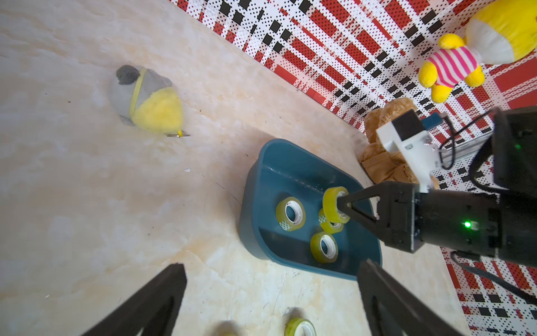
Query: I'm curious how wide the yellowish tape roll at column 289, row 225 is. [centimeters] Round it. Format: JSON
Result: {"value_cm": 5}
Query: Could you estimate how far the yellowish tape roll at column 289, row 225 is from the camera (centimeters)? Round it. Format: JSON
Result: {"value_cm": 29}
